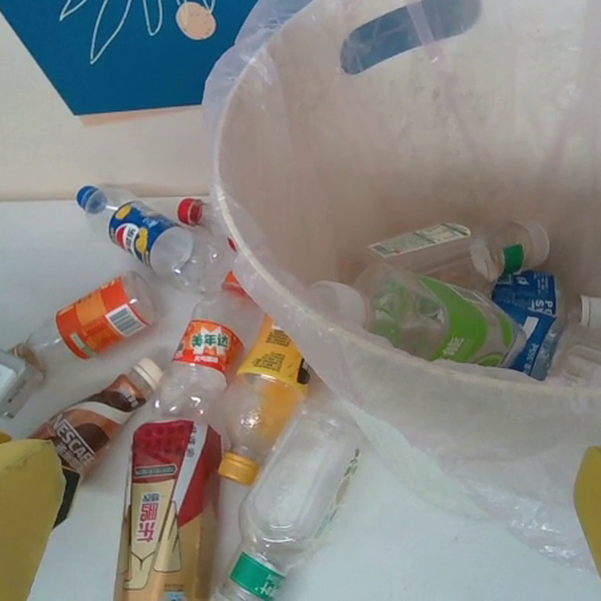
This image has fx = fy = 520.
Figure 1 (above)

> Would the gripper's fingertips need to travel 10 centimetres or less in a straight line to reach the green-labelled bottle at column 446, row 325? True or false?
False.
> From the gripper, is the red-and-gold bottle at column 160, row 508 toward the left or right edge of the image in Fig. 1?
Left.
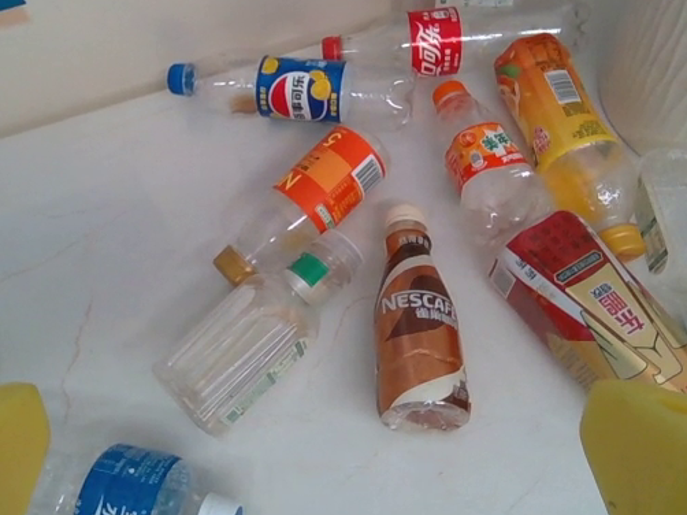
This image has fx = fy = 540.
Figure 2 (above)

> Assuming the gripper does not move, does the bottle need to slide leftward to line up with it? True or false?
False.
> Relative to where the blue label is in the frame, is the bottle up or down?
Down.
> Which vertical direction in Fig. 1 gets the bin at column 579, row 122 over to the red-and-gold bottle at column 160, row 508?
Down.
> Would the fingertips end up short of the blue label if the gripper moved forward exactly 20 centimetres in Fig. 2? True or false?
True.
